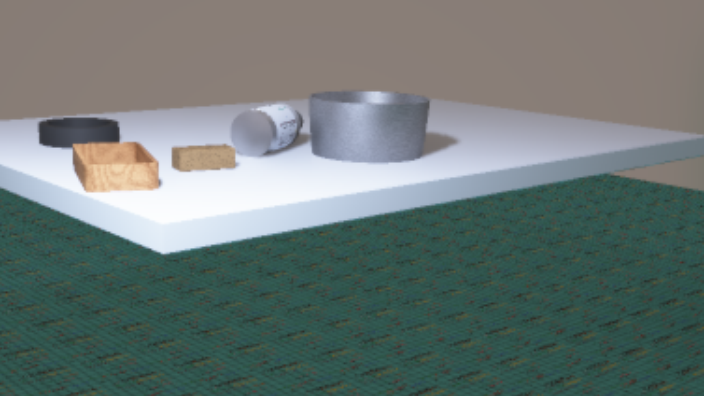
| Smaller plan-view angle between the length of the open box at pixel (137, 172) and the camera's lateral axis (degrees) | 69 |
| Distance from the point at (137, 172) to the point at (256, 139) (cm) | 22 |
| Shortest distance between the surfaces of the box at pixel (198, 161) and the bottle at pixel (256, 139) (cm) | 6 |
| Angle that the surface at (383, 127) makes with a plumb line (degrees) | 5 |
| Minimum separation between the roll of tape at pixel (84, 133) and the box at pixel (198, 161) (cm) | 16 |
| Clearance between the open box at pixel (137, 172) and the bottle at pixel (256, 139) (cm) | 13 |
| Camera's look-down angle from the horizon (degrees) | 12 |
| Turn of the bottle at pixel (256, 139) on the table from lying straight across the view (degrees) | 72 |
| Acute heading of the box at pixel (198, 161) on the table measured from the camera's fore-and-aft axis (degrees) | 60 |
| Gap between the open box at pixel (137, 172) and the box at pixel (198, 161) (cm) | 3 |
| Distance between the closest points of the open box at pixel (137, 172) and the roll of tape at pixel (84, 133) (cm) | 13 |
